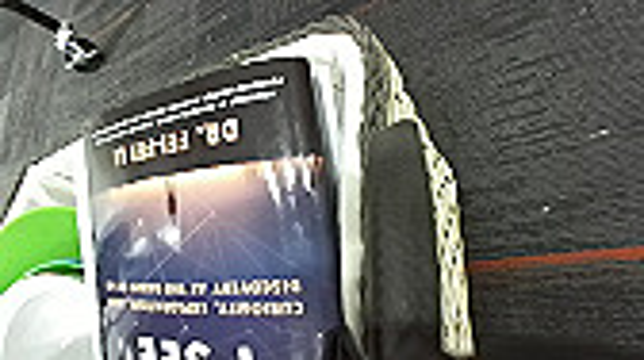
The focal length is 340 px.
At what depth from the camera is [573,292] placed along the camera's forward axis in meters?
0.261

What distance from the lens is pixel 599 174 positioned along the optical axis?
0.268 m

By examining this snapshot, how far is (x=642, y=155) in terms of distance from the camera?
0.257 m

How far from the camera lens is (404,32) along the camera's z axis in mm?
389

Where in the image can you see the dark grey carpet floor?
(546, 105)

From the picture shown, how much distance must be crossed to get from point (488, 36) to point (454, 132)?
105 mm

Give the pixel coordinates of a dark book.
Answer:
(216, 220)

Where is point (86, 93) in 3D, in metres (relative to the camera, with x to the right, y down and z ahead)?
(-0.536, -0.211, 0.788)

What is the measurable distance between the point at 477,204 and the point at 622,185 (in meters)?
0.105

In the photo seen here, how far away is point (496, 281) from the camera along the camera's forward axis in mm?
289

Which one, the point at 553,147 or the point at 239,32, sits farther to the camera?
the point at 239,32

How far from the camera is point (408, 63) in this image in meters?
0.378

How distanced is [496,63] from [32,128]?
1.120 metres

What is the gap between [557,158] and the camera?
11.23 inches

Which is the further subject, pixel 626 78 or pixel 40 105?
pixel 40 105

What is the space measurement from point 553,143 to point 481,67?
103 millimetres

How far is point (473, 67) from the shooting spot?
1.113 feet

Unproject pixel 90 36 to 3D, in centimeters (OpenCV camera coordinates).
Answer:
(-56.9, -37.5, 84.9)

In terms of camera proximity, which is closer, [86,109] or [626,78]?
[626,78]

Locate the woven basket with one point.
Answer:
(435, 201)
